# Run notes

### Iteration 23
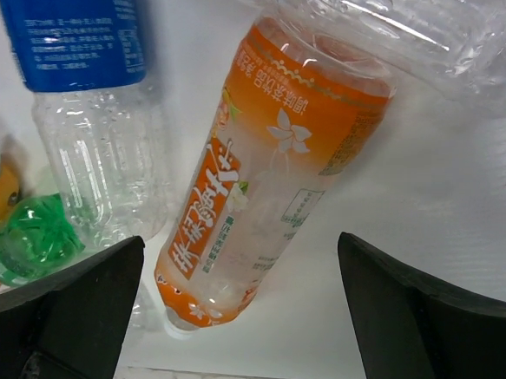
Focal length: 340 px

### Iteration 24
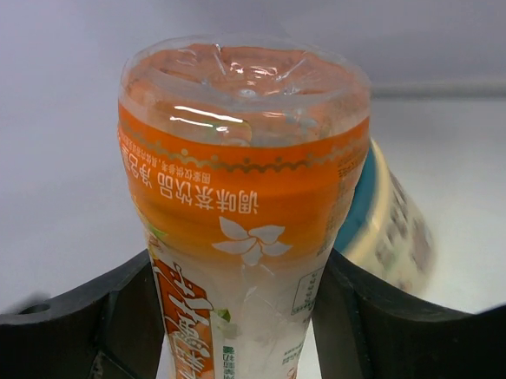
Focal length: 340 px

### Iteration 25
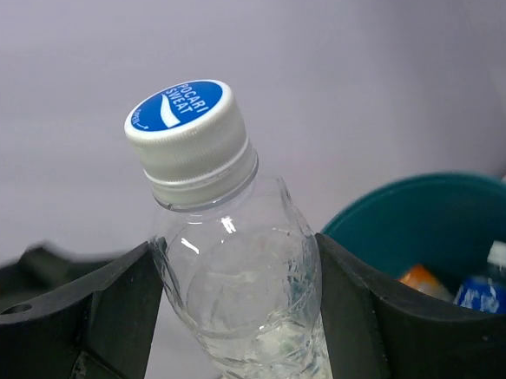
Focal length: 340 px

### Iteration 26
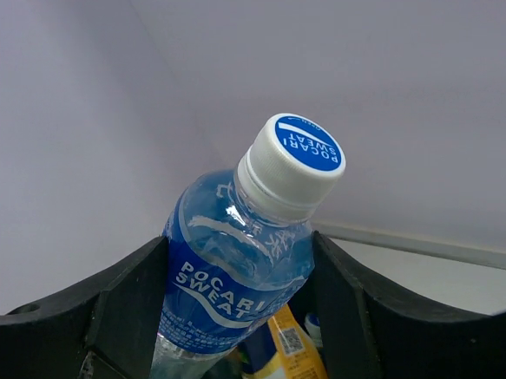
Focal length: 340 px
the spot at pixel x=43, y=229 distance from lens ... 17.6in
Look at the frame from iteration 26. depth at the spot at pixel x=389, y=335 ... 2.5in
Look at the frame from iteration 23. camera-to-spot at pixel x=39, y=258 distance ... 10.4in
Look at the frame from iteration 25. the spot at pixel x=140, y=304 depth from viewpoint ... 4.4in
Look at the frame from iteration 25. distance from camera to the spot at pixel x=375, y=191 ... 16.9in
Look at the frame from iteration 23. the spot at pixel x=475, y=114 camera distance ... 6.0in
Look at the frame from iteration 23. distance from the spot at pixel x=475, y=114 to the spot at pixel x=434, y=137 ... 0.7in
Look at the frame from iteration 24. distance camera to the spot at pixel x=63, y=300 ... 3.1in
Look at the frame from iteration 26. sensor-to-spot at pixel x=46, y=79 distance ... 17.2in
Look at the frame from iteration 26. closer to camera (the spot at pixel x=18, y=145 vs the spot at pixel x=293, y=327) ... the spot at pixel x=293, y=327
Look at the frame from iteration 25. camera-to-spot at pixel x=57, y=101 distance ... 18.9in
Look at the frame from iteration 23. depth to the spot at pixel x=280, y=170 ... 5.3in
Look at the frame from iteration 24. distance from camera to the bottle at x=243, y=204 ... 3.0in
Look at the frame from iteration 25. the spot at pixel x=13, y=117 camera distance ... 18.8in
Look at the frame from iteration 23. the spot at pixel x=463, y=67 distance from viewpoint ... 5.8in
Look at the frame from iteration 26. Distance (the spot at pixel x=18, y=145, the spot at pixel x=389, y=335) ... 18.9in
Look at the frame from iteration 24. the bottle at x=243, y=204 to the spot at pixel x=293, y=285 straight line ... 1.4in
